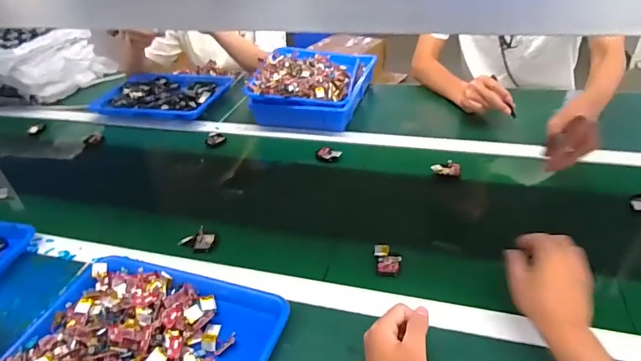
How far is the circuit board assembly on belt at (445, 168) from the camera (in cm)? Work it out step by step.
Opposite edges: (430, 169), (461, 169)
True span ≈ 6.1 cm
Apparent span = 461 − 430 = 31 px
Focal length ≈ 410 px
Distance from the camera = focal length × true span / apparent span = 410 × 6.1 / 31 = 80.7 cm
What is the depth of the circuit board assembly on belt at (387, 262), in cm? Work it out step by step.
Opposite edges: (387, 245), (387, 276)
True span ≈ 4.9 cm
Apparent span = 276 − 245 = 31 px
Distance from the camera = focal length × true span / apparent span = 410 × 4.9 / 31 = 64.8 cm
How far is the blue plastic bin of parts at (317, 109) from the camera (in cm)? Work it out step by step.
Opposite edges: (248, 84), (365, 95)
True span ≈ 30.6 cm
Apparent span = √((365 − 248)² + (95 − 84)²) = 118 px
Distance from the camera = focal length × true span / apparent span = 410 × 30.6 / 118 = 106.3 cm
